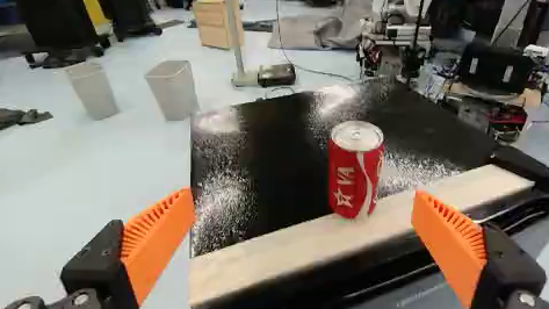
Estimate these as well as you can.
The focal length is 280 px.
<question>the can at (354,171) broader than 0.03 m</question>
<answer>Yes.</answer>
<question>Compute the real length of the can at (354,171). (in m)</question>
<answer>0.11 m.</answer>
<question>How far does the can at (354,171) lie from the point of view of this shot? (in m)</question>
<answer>0.29 m.</answer>
